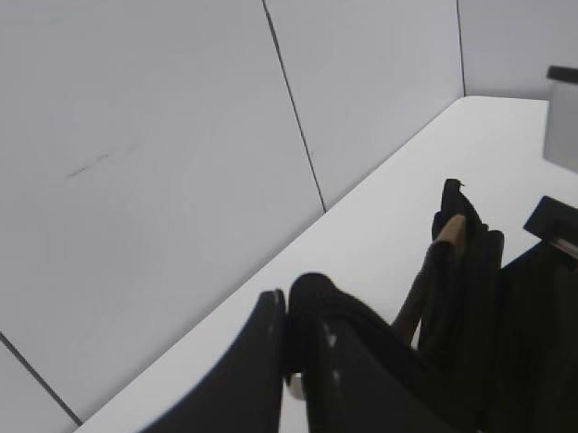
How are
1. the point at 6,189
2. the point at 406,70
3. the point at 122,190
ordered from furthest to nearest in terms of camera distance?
the point at 406,70 → the point at 122,190 → the point at 6,189

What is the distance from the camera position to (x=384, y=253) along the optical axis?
1.690 feet

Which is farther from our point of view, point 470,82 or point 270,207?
point 470,82

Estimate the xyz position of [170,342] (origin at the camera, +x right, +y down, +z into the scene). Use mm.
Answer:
(-131, 140, 511)

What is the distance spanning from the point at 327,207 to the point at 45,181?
35.1 cm

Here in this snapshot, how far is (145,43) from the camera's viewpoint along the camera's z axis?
0.41 meters

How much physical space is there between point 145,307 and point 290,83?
0.978 feet

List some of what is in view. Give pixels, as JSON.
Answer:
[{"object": "black fabric strip", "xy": [309, 302]}]

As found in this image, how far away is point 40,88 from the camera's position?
366mm

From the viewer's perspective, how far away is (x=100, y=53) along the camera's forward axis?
1.274 feet

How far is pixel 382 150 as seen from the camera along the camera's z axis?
66.8 cm

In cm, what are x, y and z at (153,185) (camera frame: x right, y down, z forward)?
(-13.4, -3.1, 45.0)

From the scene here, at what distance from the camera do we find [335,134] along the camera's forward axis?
599mm

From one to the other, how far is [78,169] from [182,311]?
195 mm

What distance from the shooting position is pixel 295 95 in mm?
541

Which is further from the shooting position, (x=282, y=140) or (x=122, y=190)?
(x=282, y=140)

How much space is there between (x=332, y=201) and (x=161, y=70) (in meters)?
0.29

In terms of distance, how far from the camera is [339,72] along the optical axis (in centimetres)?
57.6
